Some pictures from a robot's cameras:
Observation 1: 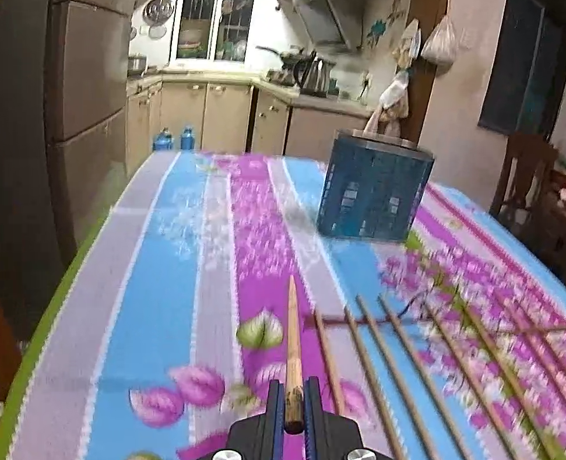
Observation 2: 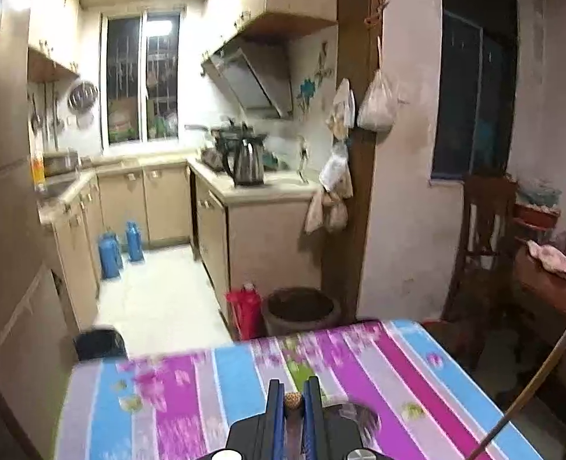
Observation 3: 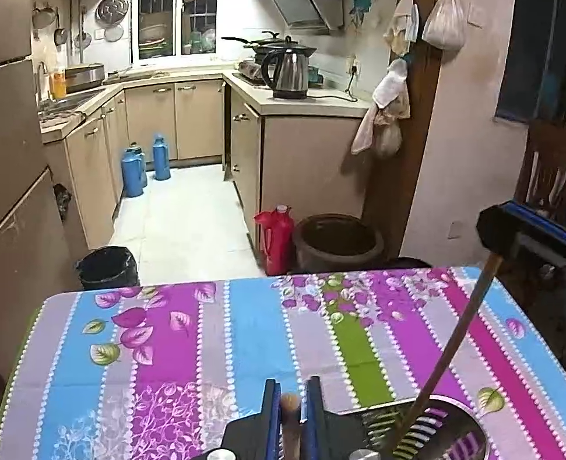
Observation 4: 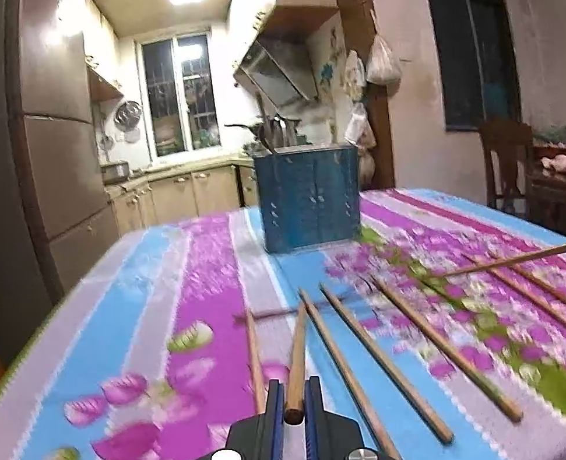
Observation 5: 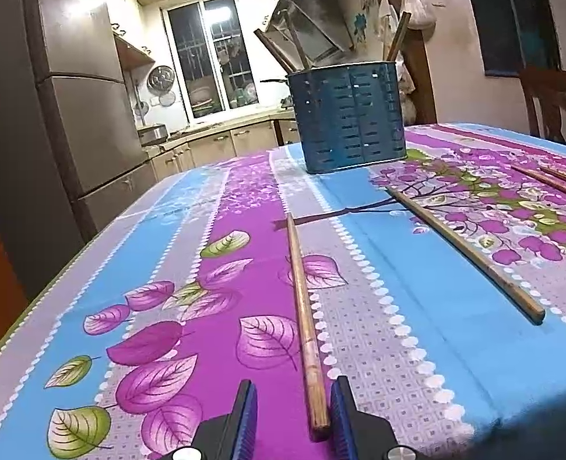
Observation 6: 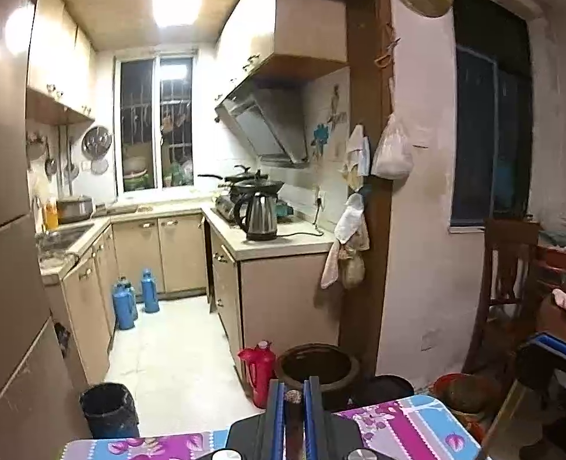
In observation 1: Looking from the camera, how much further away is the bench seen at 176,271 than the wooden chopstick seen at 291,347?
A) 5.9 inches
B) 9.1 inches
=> B
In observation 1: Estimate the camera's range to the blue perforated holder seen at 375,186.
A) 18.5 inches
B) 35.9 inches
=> A
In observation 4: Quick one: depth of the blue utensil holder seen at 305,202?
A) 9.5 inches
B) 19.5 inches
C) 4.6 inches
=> B
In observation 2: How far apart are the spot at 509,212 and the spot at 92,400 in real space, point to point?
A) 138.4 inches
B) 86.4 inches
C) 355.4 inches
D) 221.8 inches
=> B
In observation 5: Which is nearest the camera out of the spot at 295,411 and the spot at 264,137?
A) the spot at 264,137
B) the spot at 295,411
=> B
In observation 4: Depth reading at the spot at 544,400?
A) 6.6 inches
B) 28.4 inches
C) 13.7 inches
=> A
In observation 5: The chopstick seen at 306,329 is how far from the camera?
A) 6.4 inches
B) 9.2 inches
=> A
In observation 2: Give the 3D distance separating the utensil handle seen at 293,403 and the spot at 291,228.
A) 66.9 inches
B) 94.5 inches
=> A
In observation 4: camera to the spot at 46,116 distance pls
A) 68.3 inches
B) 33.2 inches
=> B
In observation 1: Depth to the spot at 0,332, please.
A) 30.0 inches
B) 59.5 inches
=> A
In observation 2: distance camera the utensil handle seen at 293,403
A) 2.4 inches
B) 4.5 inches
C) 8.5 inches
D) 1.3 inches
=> B
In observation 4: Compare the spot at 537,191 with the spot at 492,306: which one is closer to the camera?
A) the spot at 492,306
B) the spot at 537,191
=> A
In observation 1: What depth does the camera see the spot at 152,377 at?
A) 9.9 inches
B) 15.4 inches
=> A
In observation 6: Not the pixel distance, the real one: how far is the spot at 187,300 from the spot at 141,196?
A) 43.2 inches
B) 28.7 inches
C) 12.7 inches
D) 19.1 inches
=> A
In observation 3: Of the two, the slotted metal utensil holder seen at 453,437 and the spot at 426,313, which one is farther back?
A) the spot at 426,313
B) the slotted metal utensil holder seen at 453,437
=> A
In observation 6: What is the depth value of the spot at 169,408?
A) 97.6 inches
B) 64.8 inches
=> B
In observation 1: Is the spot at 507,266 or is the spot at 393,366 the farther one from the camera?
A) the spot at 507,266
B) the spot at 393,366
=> A
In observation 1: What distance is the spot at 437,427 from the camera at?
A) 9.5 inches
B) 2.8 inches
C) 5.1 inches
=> A
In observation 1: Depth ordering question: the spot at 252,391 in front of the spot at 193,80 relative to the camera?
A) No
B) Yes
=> B
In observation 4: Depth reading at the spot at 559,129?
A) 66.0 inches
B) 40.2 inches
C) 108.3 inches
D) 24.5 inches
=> A
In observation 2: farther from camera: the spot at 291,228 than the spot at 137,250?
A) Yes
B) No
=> B
